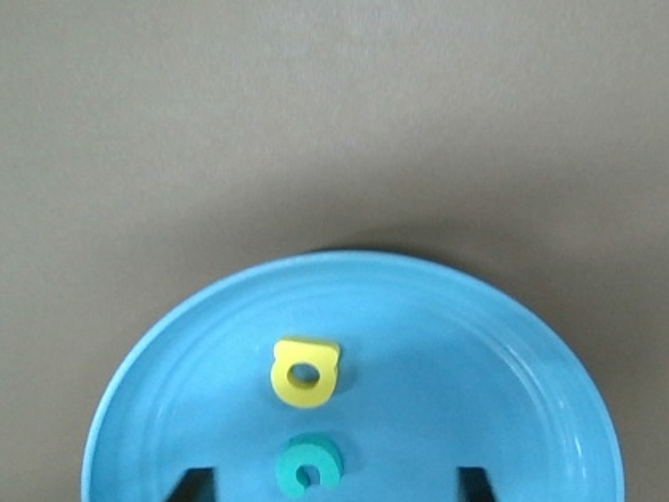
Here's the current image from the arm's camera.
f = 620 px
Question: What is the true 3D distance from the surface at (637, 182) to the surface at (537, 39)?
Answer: 63 millimetres

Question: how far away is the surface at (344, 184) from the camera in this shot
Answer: 224 millimetres

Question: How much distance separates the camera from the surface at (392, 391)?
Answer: 231 millimetres

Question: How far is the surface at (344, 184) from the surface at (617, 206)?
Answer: 100 millimetres

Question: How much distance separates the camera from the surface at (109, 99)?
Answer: 223 millimetres

